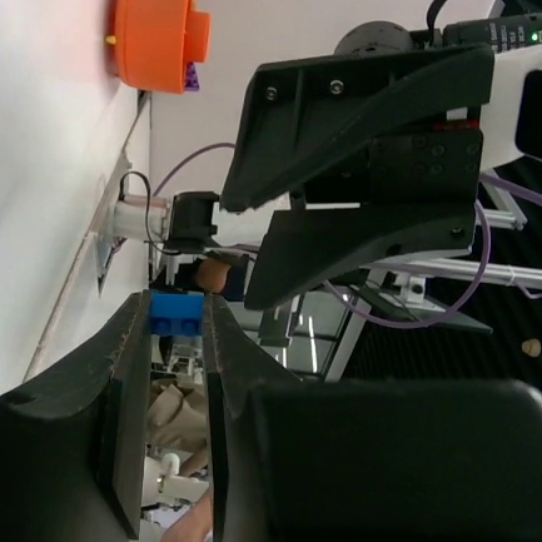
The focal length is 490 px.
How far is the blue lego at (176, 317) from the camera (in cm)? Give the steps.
Physical size ≈ 1.2 cm
Endpoints: (175, 334), (178, 294)
Size in pixels = √((178 − 175)² + (334 − 294)²) = 40 px
Depth = focal length × physical size / size in pixels = 490 × 1.2 / 40 = 14.7 cm
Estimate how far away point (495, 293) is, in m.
3.496
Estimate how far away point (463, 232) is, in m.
0.243
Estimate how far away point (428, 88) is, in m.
0.197
